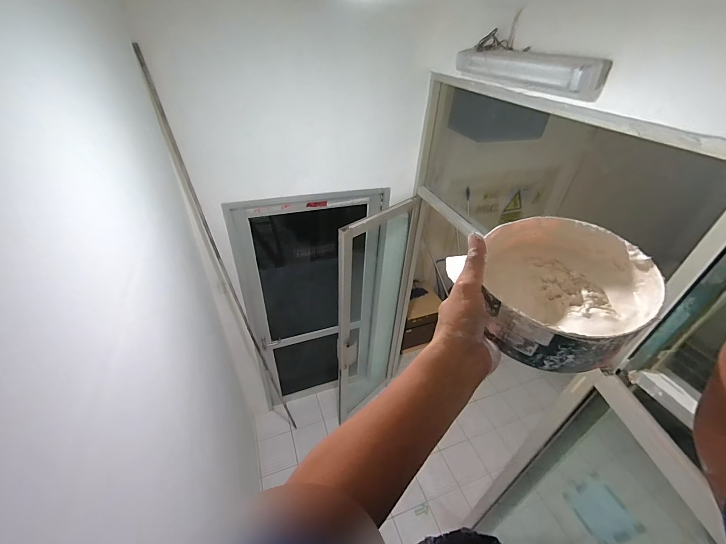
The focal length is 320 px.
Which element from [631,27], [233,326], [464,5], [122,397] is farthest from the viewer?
[233,326]

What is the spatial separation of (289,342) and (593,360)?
7.676 feet

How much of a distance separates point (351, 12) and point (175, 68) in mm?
793

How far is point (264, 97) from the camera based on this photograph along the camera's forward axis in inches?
60.45

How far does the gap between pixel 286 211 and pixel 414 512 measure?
2.225m

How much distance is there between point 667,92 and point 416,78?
109.0 centimetres

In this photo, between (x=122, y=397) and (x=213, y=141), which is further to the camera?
(x=213, y=141)

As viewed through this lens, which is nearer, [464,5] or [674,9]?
[674,9]

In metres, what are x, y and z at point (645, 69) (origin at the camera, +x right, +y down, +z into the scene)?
(0.710, -0.507, 0.798)

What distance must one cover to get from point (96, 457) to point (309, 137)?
1598mm

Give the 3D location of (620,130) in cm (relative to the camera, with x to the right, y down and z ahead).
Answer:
(73.5, -40.2, 90.6)

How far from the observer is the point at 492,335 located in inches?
14.19

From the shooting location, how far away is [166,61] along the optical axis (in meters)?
1.243

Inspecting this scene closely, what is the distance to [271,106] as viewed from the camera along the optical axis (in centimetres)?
157.5

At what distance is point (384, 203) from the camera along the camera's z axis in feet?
6.664

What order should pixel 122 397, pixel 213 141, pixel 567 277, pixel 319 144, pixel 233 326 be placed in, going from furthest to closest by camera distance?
1. pixel 233 326
2. pixel 319 144
3. pixel 213 141
4. pixel 122 397
5. pixel 567 277

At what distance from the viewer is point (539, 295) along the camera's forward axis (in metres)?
0.389

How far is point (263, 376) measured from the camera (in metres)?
2.432

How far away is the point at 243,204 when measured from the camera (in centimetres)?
174.1

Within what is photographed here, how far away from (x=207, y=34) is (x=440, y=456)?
9.740 ft

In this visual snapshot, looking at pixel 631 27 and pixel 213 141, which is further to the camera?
pixel 213 141

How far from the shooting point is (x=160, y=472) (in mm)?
803

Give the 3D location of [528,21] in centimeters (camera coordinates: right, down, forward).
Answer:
(57.9, -87.4, 111.0)
